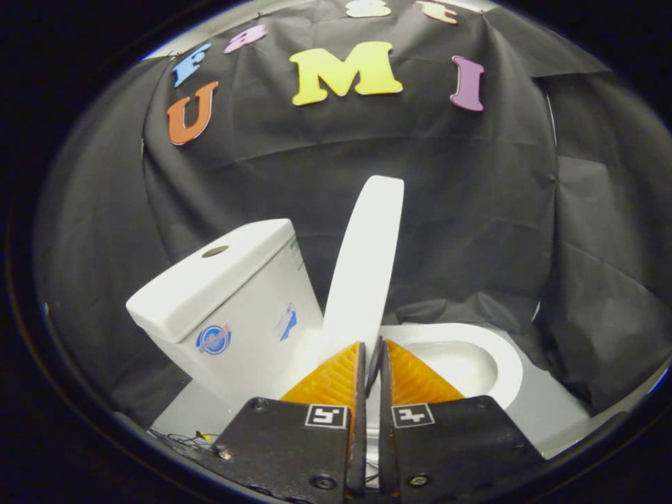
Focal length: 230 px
From the camera's point of view, which is nearer: the point at (406, 103) or the cistern?
cistern
I'd like the distance from the camera to the point at (485, 228). In centimeters, please. Leave out the unit.
83.7
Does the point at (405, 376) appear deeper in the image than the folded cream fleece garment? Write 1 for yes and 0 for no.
Folded cream fleece garment not found
what depth is the point at (259, 273) at
In centimeters, please. Leave out the unit.
35.2
Next: the open bowl or the point at (538, 369), which is closer to the camera?
open bowl
